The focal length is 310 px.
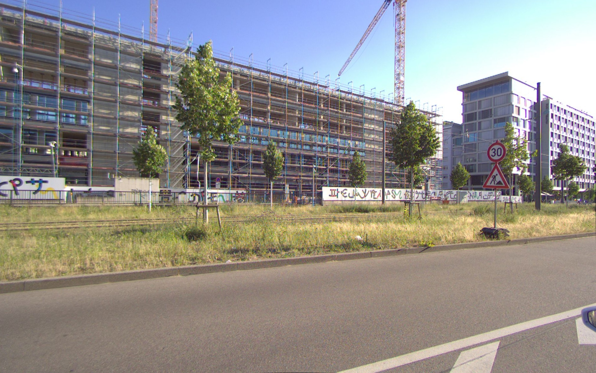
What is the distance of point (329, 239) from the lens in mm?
7965

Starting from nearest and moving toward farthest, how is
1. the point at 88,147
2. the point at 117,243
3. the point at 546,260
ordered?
the point at 546,260 → the point at 117,243 → the point at 88,147

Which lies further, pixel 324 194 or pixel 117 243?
pixel 324 194

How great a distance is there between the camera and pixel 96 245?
705 cm

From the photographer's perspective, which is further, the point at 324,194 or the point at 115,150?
the point at 324,194

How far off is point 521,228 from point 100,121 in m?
43.1

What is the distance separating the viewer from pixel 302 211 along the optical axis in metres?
23.7

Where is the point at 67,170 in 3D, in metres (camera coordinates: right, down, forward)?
(-27.27, -2.09, 35.86)

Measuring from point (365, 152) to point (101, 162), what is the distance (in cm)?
4527

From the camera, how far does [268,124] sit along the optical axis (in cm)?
4834

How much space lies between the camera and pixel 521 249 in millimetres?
7971

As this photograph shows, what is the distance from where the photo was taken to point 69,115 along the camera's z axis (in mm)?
37080

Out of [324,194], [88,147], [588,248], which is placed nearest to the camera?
[588,248]

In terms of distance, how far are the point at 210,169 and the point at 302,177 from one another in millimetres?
16111

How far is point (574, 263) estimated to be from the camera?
21.1ft

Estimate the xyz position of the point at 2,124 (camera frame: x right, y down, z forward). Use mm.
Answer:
(-32165, -6674, 33060)

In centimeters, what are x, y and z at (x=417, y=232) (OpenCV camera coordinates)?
(364, 131, 945)

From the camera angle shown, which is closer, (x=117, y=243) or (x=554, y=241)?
(x=117, y=243)

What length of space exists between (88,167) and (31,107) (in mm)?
8024

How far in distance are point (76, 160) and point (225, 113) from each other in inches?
1439

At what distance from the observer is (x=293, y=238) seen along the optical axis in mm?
8350

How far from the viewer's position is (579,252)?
7549mm

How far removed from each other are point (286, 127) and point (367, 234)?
4431 centimetres
